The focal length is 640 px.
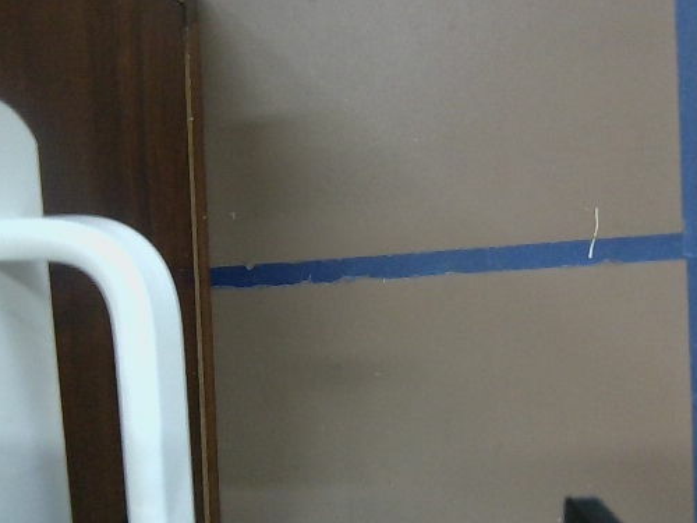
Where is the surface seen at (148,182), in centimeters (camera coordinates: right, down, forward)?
(-6.8, -2.7, 21.5)

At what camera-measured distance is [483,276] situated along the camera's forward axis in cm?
25.6

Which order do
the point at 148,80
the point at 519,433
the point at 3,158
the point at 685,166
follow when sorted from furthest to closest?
the point at 519,433 → the point at 685,166 → the point at 148,80 → the point at 3,158

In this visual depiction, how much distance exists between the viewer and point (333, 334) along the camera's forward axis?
0.883ft

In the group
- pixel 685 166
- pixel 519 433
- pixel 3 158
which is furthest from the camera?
pixel 519 433

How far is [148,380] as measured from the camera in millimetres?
114

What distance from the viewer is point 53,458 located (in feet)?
0.455

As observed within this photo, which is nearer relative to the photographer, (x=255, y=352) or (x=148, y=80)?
(x=148, y=80)

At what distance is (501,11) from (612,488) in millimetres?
189

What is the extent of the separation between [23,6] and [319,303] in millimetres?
156

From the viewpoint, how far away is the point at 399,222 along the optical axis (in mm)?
260

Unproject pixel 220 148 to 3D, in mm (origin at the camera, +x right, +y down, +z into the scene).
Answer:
(-53, -47, 269)

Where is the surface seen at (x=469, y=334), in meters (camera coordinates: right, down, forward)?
(0.048, 0.029, 0.260)

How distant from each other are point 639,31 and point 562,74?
2.9 cm

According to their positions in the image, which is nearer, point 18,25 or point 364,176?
point 18,25

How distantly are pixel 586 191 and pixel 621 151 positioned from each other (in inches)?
0.74

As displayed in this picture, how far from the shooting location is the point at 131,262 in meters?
0.116

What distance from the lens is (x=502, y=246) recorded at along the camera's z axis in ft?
0.833

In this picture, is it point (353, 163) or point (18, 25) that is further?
point (353, 163)

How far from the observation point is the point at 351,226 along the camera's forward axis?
10.36 inches

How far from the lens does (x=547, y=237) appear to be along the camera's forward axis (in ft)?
0.823

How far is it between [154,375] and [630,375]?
0.199 m

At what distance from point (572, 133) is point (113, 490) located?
0.653 ft
